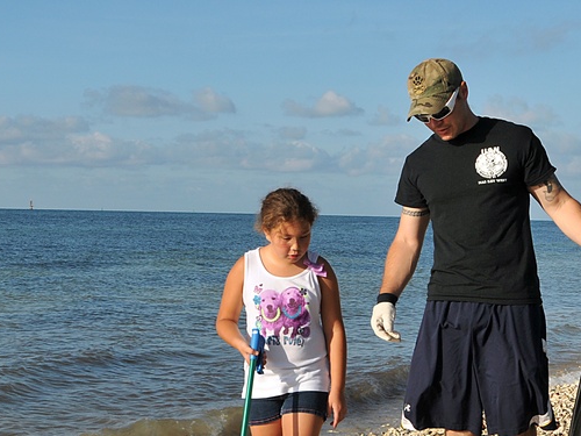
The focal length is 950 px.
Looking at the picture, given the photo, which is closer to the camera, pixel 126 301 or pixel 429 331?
pixel 429 331

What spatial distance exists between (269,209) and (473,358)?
985mm

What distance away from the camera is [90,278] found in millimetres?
21186

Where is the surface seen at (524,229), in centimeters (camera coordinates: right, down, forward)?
(88, 4, 358)

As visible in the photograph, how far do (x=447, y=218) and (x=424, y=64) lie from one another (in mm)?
603

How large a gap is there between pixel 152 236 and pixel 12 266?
24410 mm

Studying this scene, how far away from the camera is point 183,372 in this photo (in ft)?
30.6

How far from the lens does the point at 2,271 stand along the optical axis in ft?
73.2

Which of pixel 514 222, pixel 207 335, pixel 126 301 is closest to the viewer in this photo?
pixel 514 222

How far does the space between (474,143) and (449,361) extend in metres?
0.84

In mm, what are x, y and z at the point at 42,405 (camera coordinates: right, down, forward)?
(-2106, 1588, 8016)

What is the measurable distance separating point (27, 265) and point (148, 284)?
6.67m

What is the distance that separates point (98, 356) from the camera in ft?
33.2

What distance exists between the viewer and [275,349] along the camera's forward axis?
3.75 meters

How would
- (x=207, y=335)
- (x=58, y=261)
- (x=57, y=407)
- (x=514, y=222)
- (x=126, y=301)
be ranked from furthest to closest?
(x=58, y=261)
(x=126, y=301)
(x=207, y=335)
(x=57, y=407)
(x=514, y=222)

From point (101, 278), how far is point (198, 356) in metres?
11.6

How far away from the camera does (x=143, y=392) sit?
8.44 metres

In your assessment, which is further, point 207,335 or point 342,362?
point 207,335

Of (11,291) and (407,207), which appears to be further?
(11,291)

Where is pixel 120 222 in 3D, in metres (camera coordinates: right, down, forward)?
(-13.53, 0.37, 75.11)

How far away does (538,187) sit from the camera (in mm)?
3589

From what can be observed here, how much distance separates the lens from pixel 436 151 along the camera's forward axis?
3.74 meters

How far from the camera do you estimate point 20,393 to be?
841 centimetres
